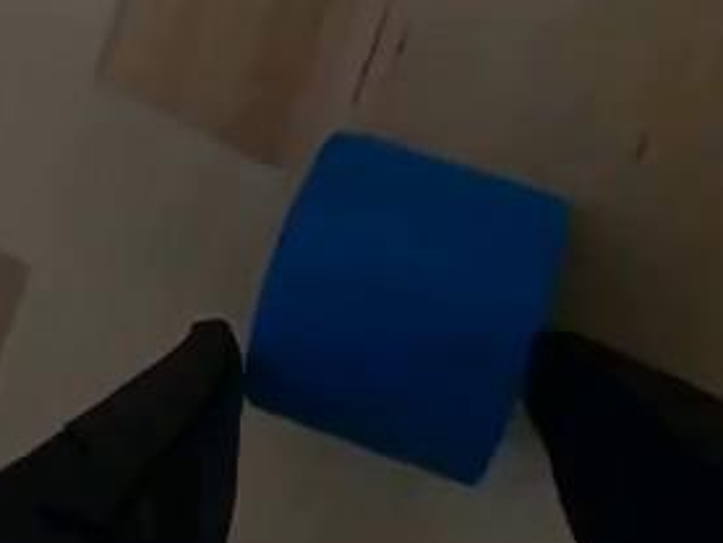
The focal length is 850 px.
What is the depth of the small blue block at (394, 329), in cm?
9.3
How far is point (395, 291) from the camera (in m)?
0.086
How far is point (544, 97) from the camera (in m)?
0.096
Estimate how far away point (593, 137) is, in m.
0.095
